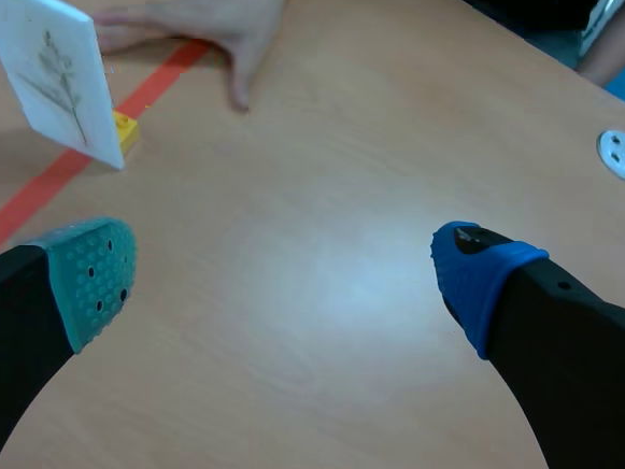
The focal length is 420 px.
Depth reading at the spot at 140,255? 321 millimeters
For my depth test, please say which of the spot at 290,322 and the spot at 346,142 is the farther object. The spot at 346,142
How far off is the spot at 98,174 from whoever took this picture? 337 millimeters
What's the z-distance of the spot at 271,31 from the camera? 415 millimeters
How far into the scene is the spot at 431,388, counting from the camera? 336 millimeters
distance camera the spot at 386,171 413 millimeters
